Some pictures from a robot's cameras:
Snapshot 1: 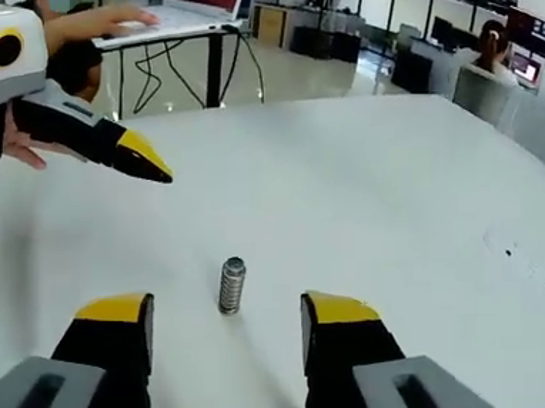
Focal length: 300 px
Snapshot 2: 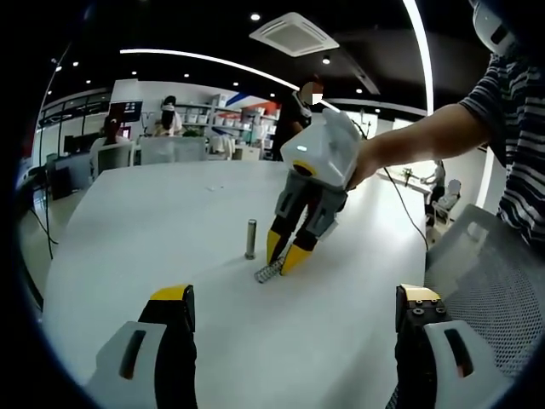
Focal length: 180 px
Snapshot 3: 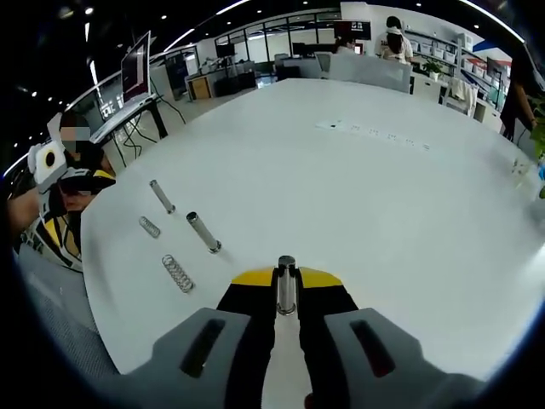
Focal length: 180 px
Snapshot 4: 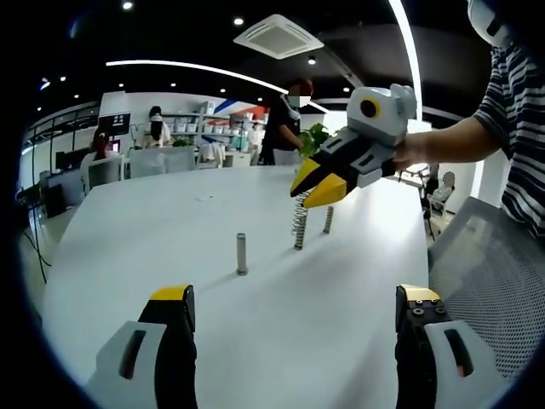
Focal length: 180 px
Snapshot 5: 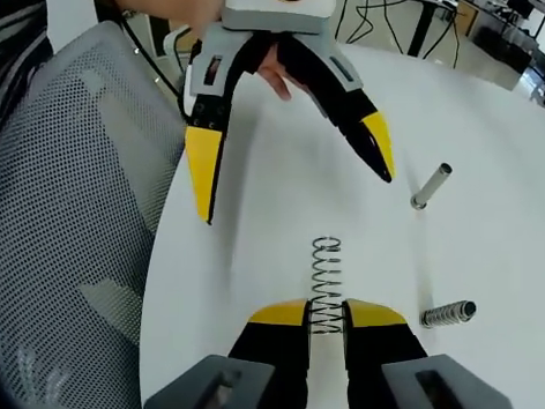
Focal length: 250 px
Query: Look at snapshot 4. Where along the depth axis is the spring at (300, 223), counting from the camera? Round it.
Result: Around 0.3 m
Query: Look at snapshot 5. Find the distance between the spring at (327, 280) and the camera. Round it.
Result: Around 0.2 m
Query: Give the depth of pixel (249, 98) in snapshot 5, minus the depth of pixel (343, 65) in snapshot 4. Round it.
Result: -2.0 m
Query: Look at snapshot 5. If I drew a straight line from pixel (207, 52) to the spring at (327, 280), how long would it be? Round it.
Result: Around 0.2 m
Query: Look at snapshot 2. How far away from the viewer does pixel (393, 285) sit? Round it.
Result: Around 0.2 m
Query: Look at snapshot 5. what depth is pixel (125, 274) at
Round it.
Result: Around 0.2 m
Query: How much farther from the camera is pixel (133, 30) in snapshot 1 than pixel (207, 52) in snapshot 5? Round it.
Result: 0.3 m
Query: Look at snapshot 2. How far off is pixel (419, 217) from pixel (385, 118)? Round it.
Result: Around 4.2 m
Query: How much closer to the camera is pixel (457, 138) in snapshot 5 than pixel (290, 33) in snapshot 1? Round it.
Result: 4.0 m
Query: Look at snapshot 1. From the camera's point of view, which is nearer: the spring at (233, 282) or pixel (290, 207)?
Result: The spring at (233, 282)
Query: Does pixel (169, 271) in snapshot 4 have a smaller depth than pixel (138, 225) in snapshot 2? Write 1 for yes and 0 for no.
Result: 1
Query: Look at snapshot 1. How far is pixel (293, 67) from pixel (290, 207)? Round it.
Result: Around 3.7 m
